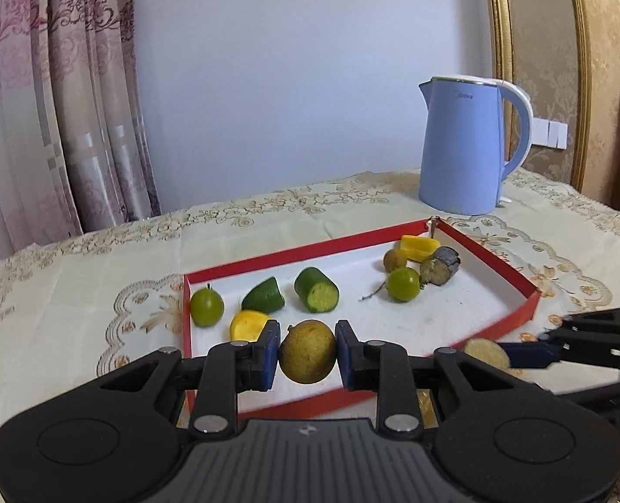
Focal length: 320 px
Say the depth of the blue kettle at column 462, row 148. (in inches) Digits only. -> 18.4
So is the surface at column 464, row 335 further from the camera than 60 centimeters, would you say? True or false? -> false
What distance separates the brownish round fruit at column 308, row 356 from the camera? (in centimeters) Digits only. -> 12.4
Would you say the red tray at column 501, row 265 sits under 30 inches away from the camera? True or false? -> true
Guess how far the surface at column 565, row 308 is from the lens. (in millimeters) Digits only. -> 276
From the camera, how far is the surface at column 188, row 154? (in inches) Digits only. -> 46.2
